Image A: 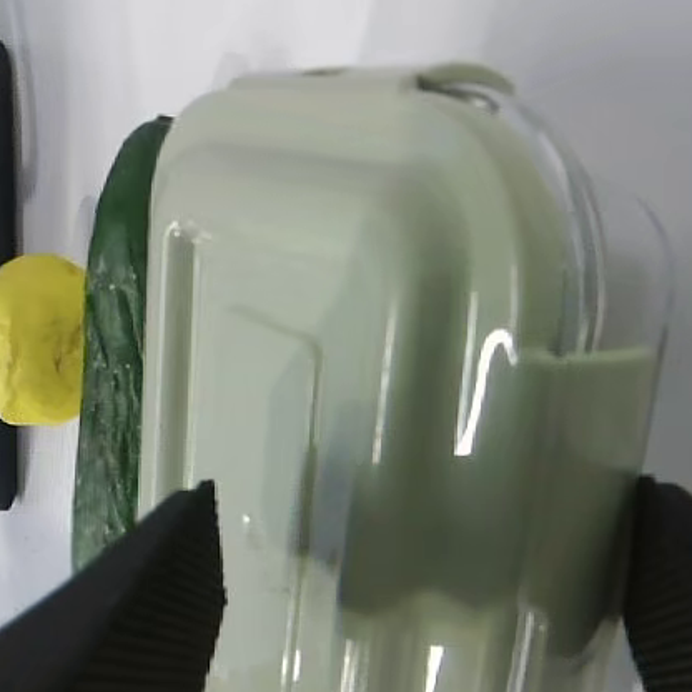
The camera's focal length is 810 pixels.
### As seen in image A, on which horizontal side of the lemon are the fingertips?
Right

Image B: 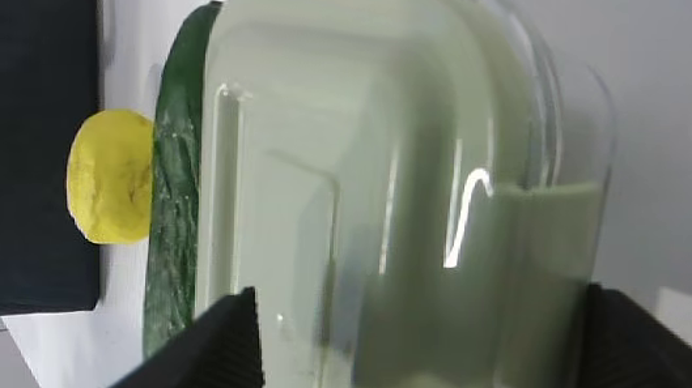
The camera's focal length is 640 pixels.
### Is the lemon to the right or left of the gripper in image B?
Left

